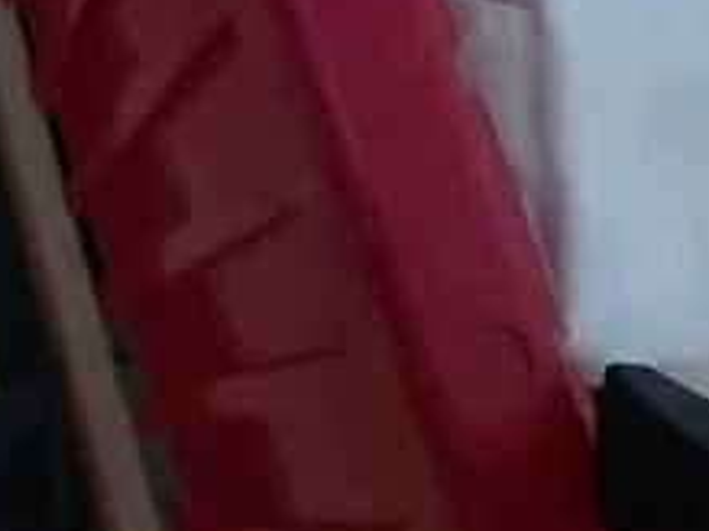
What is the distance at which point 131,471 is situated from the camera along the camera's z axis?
326 millimetres

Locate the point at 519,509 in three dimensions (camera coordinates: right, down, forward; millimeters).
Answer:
(16, 24, 107)

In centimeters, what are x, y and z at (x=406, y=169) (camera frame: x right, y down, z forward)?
(0.5, -1.0, 10.9)

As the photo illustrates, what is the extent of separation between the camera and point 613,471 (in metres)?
0.104

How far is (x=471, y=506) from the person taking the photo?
10.6 cm

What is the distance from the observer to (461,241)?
11.0 centimetres

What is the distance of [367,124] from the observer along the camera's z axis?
0.109 meters

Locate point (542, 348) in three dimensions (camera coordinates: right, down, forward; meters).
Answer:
(0.019, 0.008, 0.111)

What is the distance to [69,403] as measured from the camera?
0.321 metres

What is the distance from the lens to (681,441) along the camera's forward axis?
0.091 m

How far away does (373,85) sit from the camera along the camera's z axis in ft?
0.359

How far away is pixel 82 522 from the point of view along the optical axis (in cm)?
31.6
